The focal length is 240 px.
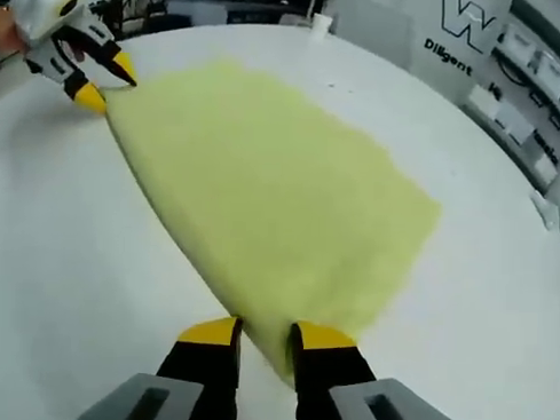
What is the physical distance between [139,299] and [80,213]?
81mm

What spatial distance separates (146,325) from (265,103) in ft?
0.80

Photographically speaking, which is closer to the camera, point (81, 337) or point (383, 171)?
point (81, 337)

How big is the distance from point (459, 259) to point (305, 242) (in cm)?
16.5

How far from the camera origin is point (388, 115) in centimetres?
33.8

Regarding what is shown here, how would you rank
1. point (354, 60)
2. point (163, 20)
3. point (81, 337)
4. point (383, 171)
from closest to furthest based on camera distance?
point (81, 337)
point (383, 171)
point (354, 60)
point (163, 20)

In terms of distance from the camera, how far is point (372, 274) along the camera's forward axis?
150 mm

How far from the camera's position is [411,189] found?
22.2cm

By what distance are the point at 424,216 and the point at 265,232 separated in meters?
0.16

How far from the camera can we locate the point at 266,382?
0.10 meters

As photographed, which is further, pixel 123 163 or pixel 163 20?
pixel 163 20

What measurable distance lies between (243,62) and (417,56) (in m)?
2.33

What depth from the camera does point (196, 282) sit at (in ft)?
0.41

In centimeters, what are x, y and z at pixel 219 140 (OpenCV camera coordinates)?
(-5.1, -6.0, 19.7)

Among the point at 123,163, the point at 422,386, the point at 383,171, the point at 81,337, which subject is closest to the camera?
the point at 81,337

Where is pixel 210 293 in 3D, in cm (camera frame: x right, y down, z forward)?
(-3.8, 4.6, 12.4)

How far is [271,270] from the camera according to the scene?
13.6 centimetres

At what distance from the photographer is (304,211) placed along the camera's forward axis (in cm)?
16.9

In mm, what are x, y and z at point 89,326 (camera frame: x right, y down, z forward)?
(-103, 65, 91)

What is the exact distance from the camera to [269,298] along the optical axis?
0.413 feet

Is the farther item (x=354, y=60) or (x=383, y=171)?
(x=354, y=60)

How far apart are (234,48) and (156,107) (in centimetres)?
28.3

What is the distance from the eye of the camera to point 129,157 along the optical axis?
0.551ft
